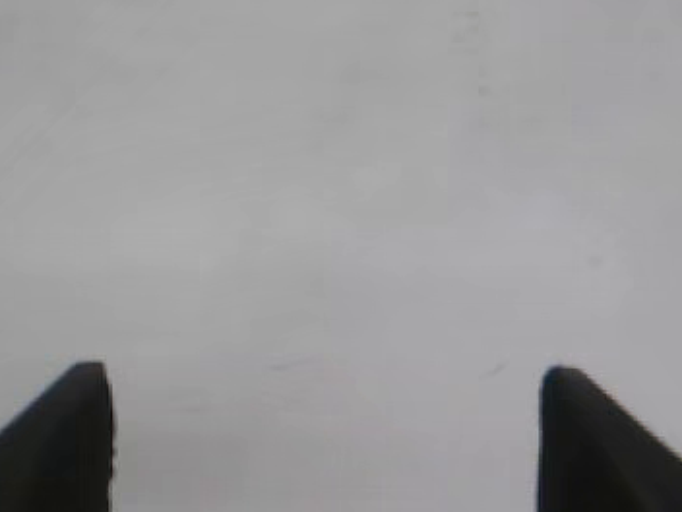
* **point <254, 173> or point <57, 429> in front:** Point <57, 429>.
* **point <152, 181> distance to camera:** 442 mm.
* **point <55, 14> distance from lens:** 505 mm.
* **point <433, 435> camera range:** 374 mm.
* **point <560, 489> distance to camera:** 113 mm.
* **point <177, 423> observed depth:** 375 mm.
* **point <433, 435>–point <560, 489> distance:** 264 mm.
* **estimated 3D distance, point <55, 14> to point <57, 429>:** 444 mm.
